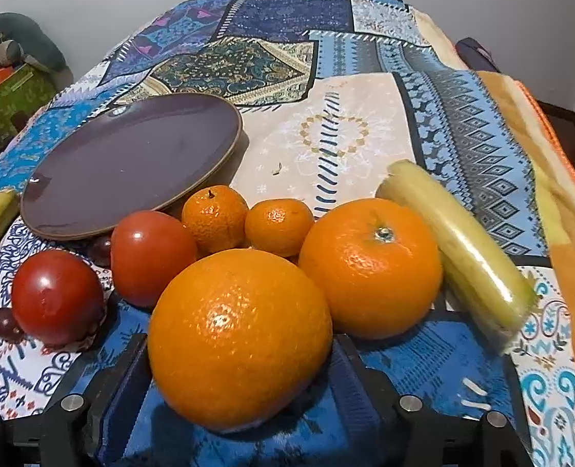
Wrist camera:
depth from camera for the plate at (134, 164)
[centimeters] Use a full sentence.
The camera sees the plate at (134, 164) at a depth of 23.3 cm.
depth from camera for the large orange at (241, 339)
[centimeters] Use a full sentence.
The camera sees the large orange at (241, 339) at a depth of 8.1 cm.
depth from camera for pixel (477, 314)
[centimeters] Use a full sentence.
The camera sees pixel (477, 314) at a depth of 12.6 cm.
depth from camera for pixel (490, 269)
[centimeters] Use a full sentence.
The camera sees pixel (490, 269) at a depth of 12.2 cm.
depth from camera for pixel (91, 127)
[centimeters] Use a full sentence.
The camera sees pixel (91, 127) at a depth of 26.7 cm.
depth from camera for pixel (218, 464)
[centimeters] Use a full sentence.
The camera sees pixel (218, 464) at a depth of 9.5 cm.
